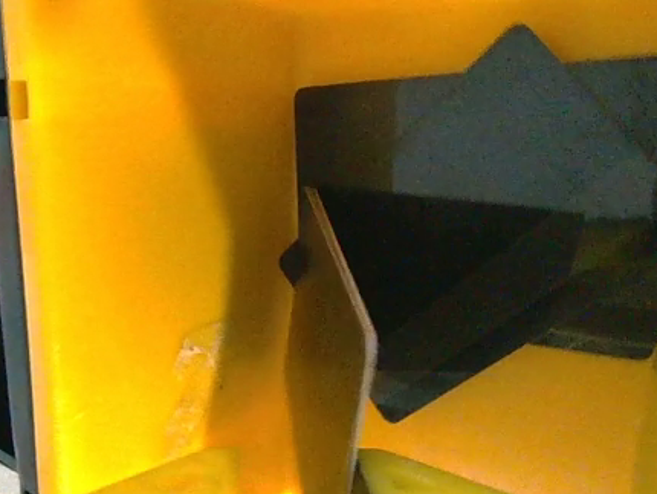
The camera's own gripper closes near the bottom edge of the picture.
Q: sideways and vertical correction to aim the gripper at the yellow bin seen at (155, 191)?
[a] right by 3 centimeters and down by 3 centimeters
[b] left by 3 centimeters and up by 3 centimeters
[c] left by 3 centimeters and down by 3 centimeters
[d] right by 3 centimeters and up by 3 centimeters
A: b
Q: How much farther forward along the gripper's axis is the dark cards than the fingertips?
[a] 10 centimeters
[b] 5 centimeters
A: b
Q: What lateral offset separates the dark cards from the gripper's fingertips?
[a] left by 5 centimeters
[b] right by 5 centimeters
A: b
Q: For pointing straight at the dark cards, is the needed shift up or down in the camera frame?
[a] up
[b] down
A: a
Q: So how far away from us is the yellow bin in this picture?
[a] 13 centimeters
[b] 26 centimeters
A: a
